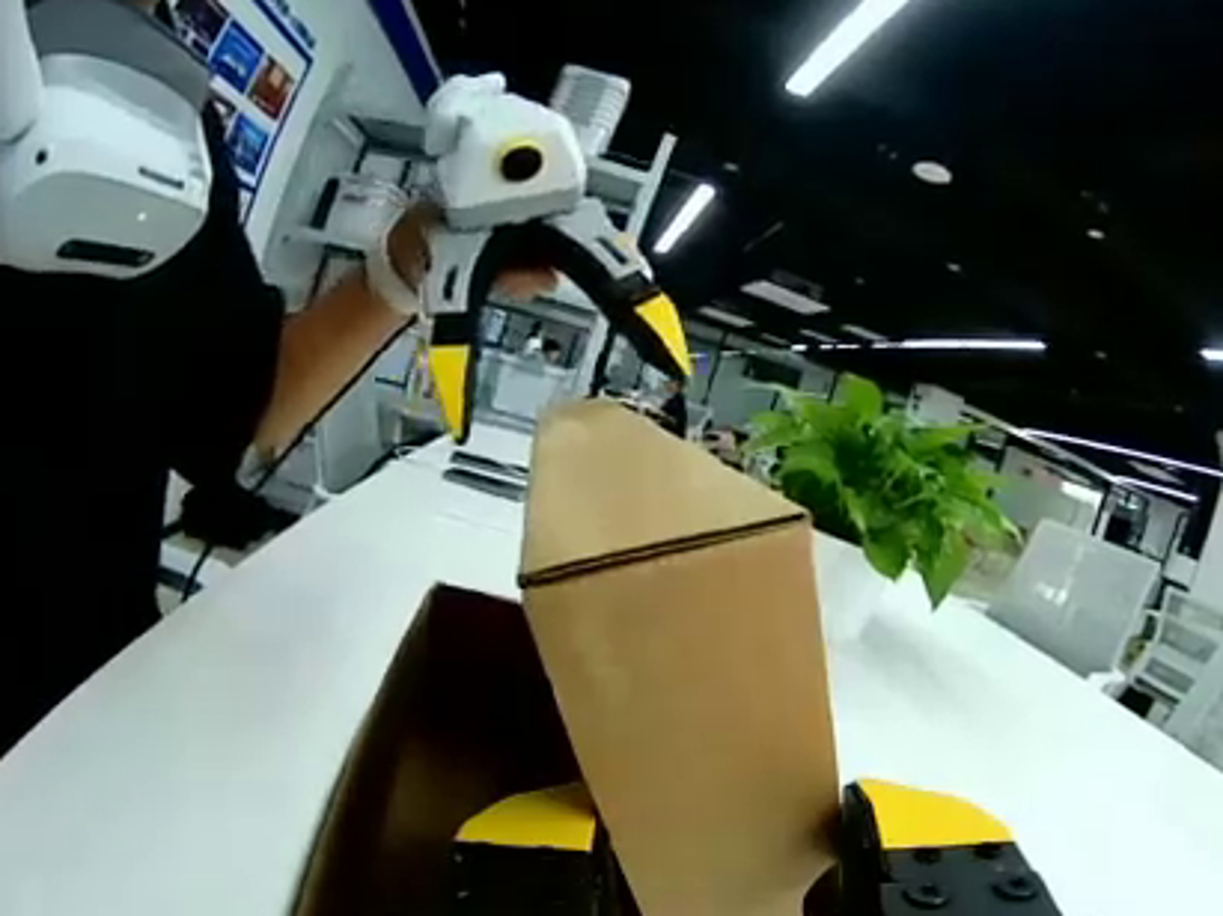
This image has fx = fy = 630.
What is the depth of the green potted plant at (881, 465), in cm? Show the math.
Actual span ≈ 28.3 cm
Edges: (812, 396), (971, 556)
Span in pixels = √((971 − 812)² + (556 − 396)²) = 226 px
Depth = focal length × actual span ÷ span in pixels = 630 × 28.3 ÷ 226 = 78.9 cm
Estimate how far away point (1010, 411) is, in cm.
529.9
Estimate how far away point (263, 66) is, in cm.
125.5
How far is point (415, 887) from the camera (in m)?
0.23
